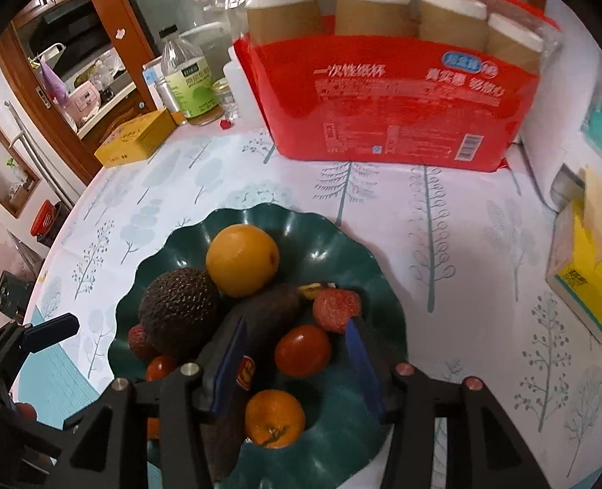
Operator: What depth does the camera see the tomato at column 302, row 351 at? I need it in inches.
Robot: 5.4 inches
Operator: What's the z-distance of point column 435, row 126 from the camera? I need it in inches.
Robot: 7.3 inches
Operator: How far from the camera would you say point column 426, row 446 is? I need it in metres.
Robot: 0.039 metres
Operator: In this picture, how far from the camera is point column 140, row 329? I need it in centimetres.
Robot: 16.0 centimetres
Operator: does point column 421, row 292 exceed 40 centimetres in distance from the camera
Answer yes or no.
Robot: no
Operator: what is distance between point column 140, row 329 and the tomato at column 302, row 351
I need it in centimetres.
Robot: 13.3 centimetres
